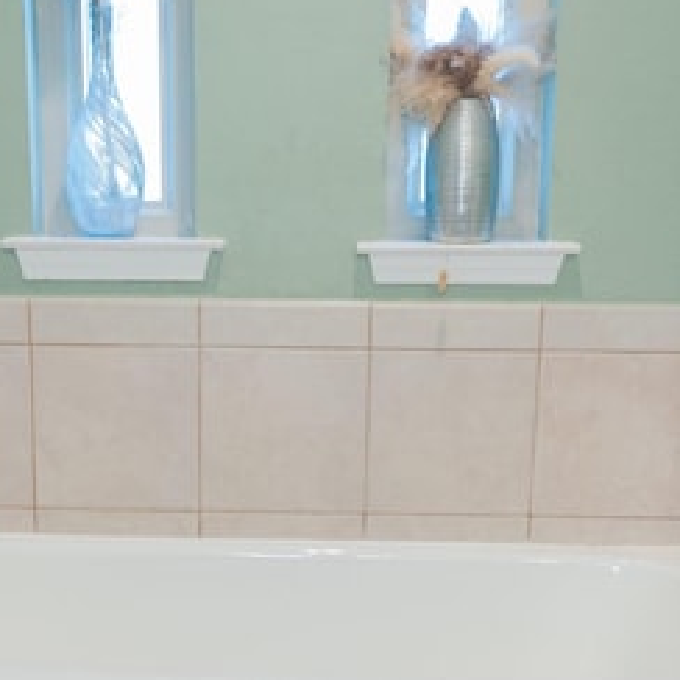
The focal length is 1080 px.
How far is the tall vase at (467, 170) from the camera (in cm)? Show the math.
Endpoints: (463, 97), (462, 243)
Physical span ≈ 27.0 cm
Apparent span = sqrt((463 - 462)^2 + (243 - 97)^2) = 146 px
Depth = focal length * physical span / apparent span = 1080 * 27.0 / 146 = 199.7 cm
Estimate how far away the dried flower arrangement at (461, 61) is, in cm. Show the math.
Endpoints: (389, 61), (553, 61)
Physical span ≈ 30.2 cm
Apparent span = 553 - 389 = 164 px
Depth = focal length * physical span / apparent span = 1080 * 30.2 / 164 = 198.9 cm
